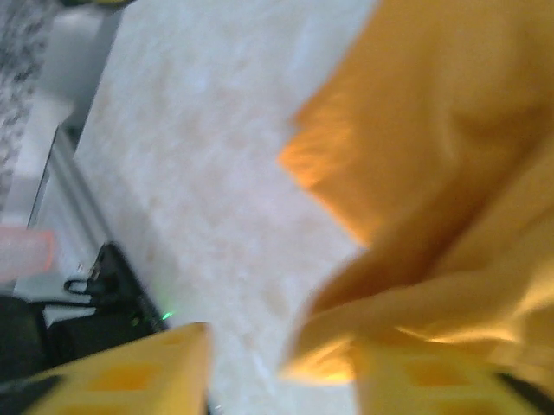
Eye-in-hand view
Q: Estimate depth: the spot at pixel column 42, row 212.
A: approx. 47.2 centimetres
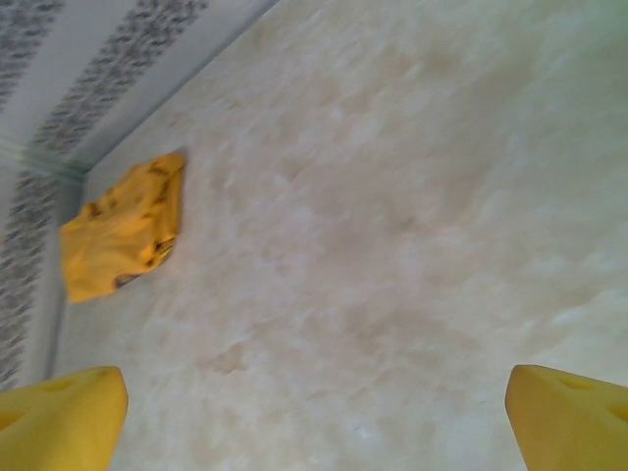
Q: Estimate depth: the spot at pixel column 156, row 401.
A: approx. 44.7 centimetres
